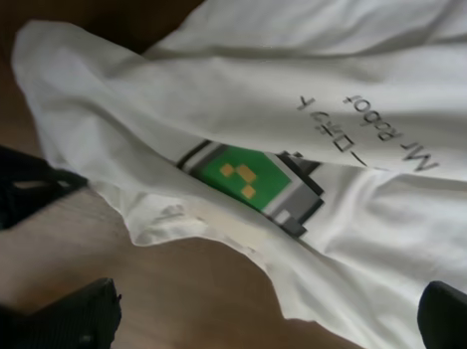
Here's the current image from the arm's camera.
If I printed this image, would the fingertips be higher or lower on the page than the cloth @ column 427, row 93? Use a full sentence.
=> In the image, the fingertips appear lower than the cloth @ column 427, row 93.
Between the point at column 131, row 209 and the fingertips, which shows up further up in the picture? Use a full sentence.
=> In the picture, the point at column 131, row 209 appears further up.
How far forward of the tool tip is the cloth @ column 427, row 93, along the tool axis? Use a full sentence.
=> Ignoring sideways offset, the cloth @ column 427, row 93 is ahead of the fingertips along the gripper's pointing direction by 16 cm.
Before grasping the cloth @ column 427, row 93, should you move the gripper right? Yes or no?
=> Yes
